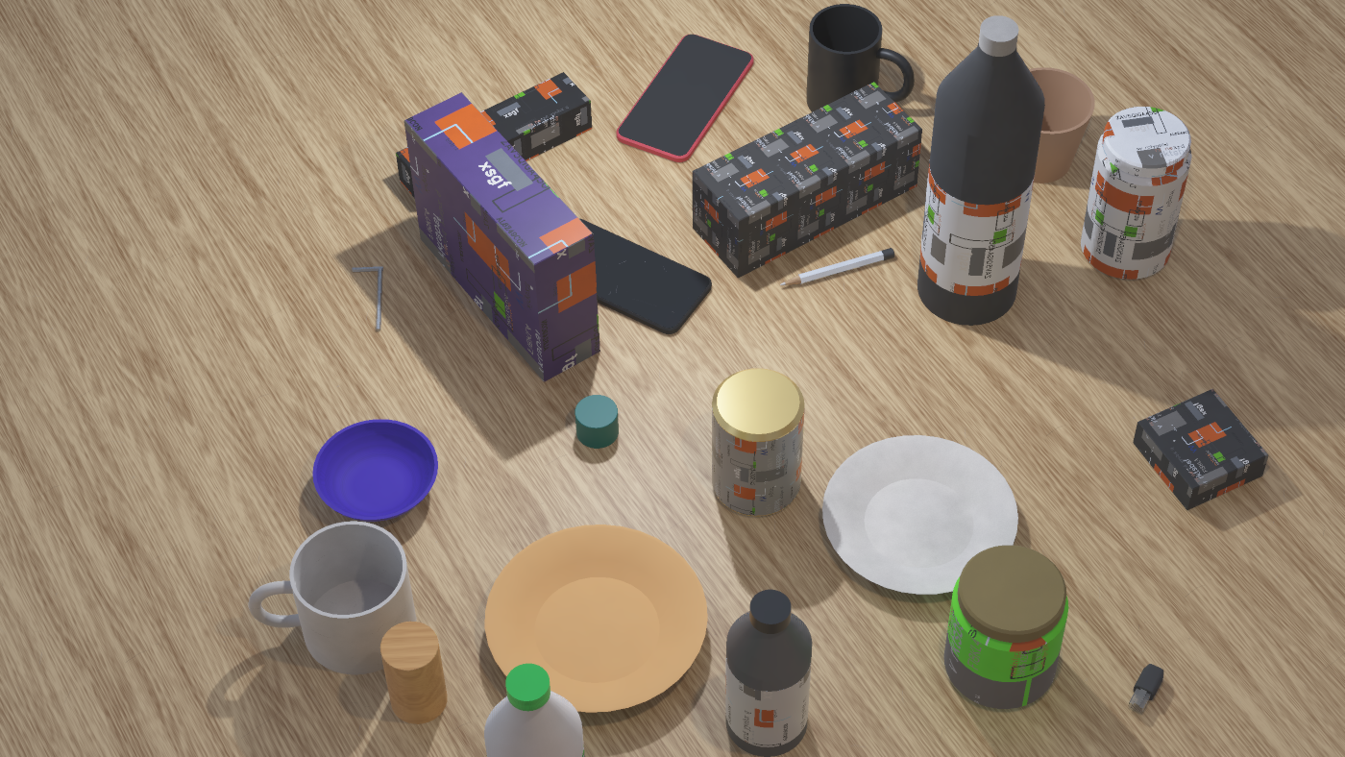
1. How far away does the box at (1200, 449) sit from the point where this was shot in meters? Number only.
1.99
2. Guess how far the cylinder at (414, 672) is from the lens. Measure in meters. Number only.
1.81
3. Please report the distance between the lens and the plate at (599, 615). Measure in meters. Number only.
1.93
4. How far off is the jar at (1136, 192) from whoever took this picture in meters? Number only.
2.05
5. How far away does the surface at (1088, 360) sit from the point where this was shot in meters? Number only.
2.09
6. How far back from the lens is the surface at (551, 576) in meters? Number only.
1.95
